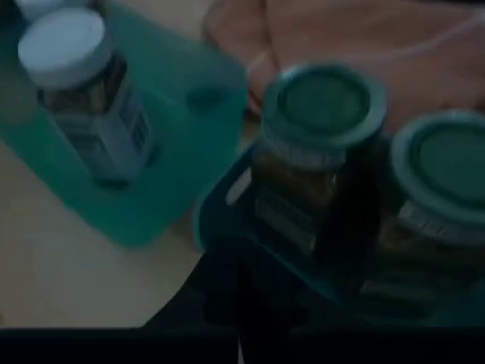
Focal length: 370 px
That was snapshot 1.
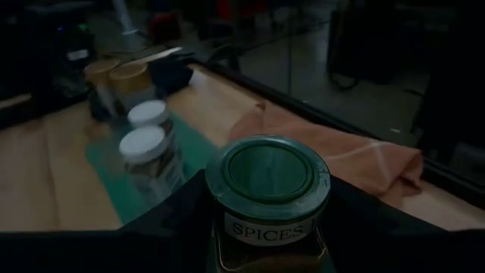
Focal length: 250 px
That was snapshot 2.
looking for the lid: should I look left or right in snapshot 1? Left.
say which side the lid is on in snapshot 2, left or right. Left.
